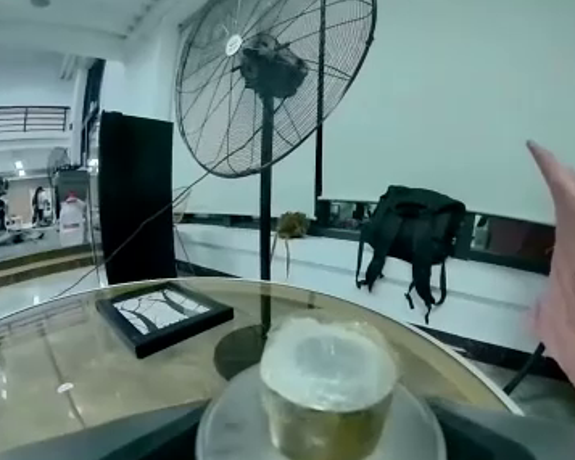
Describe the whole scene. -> A round table with a shiny top fills the lower part of the view, with a framed picture lying on it and a cloudy, translucent cylindrical object close to the camera. Behind it are a large fan on a pole, a tall dark panel and a bag against a pale wall. Part of a hand shows at the right edge, and a larger room opens up on the left.
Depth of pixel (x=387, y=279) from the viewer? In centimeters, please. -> Roughly 104.2 centimeters
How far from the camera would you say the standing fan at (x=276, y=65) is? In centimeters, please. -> Roughly 72.6 centimeters
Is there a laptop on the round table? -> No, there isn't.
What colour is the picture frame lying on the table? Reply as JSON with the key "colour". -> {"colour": "black"}
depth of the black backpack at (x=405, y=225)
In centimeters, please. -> Roughly 97.3 centimeters
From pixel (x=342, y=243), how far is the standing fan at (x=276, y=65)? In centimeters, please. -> Roughly 95.6 centimeters
